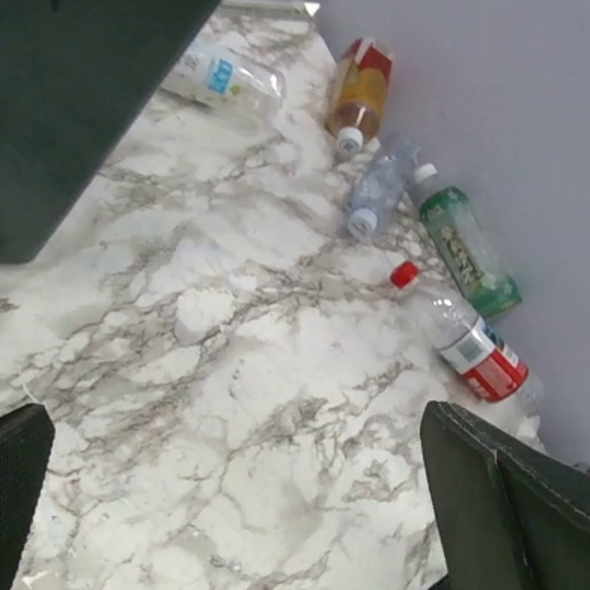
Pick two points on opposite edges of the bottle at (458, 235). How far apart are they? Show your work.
True size ≈ 21.6 cm
Edge pixels: (420, 168), (503, 311)
Size in pixels = √((503 - 420)² + (311 - 168)²) = 165 px
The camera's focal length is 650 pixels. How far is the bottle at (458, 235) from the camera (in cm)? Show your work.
Depth = focal length × true size / size in pixels = 650 × 21.6 / 165 = 85.1 cm
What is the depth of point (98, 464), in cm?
50.9
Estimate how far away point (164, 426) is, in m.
0.553
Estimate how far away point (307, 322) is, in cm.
68.8
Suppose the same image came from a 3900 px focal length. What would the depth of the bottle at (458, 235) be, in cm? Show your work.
Depth = focal length × true size / size in pixels = 3900 × 21.6 / 165 = 510.5 cm
